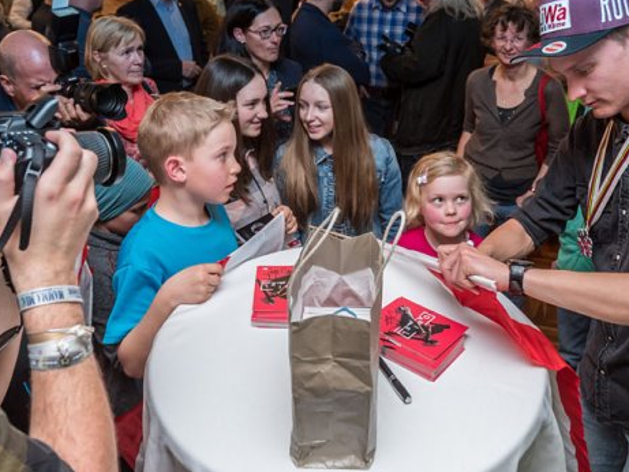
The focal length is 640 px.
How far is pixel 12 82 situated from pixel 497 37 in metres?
2.22

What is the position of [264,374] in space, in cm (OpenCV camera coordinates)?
(-11, 30, 143)

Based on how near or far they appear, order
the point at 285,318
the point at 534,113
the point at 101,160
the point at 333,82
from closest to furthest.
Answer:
1. the point at 101,160
2. the point at 285,318
3. the point at 333,82
4. the point at 534,113

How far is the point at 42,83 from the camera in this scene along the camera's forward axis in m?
2.62

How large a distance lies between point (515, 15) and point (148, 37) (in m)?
2.14

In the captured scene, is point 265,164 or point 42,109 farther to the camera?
point 265,164

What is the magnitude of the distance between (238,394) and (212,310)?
0.32m

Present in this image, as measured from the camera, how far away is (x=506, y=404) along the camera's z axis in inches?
52.3

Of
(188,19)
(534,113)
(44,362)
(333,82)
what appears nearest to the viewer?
(44,362)

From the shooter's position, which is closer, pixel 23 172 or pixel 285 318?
pixel 23 172

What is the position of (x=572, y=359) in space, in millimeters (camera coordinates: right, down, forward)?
(1020, 486, 2514)

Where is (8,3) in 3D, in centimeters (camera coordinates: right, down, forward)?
(-291, -223, 619)

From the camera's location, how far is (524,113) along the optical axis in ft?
9.91

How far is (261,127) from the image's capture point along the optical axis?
2694 millimetres

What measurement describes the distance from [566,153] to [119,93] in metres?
1.35

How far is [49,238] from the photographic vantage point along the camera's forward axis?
3.44 ft

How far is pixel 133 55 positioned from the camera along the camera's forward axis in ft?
10.1

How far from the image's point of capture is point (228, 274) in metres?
1.81

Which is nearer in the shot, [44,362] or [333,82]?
[44,362]

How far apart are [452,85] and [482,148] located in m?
0.61

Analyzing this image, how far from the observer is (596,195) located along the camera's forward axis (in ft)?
5.10

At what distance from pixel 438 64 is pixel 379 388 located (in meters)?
2.54

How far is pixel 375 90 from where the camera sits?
3899 millimetres
